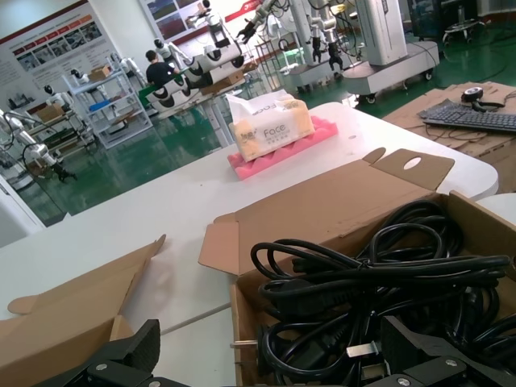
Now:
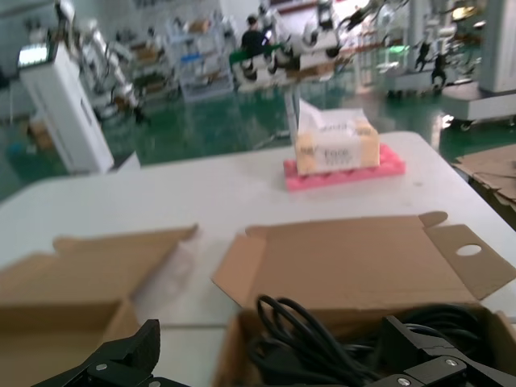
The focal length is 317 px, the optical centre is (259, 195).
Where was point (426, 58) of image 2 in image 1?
[320, 49]
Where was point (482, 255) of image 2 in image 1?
[423, 162]
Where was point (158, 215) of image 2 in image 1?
[119, 243]
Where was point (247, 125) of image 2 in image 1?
[176, 155]
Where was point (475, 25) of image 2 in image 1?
[350, 15]
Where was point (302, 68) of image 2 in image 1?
[215, 81]
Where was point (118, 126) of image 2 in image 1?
[37, 195]
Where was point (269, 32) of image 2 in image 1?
[171, 63]
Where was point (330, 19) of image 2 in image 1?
[225, 38]
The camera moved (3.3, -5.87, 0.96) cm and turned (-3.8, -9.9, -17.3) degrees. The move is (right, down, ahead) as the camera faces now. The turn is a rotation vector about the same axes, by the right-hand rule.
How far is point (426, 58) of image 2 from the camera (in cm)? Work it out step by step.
Same point in image 1: (320, 49)
Lens distortion: small
Corrected for the turn = (320, 49) rotated by (3.8, 9.9, 17.3) degrees = (431, 49)
Disparity in y = 49 - 58 = -9 px, too small to triangulate
Estimated depth ≈ 234.4 cm
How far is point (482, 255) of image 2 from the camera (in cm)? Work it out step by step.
Same point in image 1: (423, 162)
Lens distortion: small
Corrected for the turn = (423, 162) rotated by (3.8, 9.9, 17.3) degrees = (506, 201)
Disparity in y = 201 - 255 = -54 px
Pixels from centre = 201 - 195 = 6 px
Depth = (focal length * move down - pixels from centre * move ahead) / disparity = (317 * (-5.87) - 6 * 0.96) / (-54) = (-1860.79 - 5.76) / (-54) = -1866.55 / (-54) = 34.6 cm
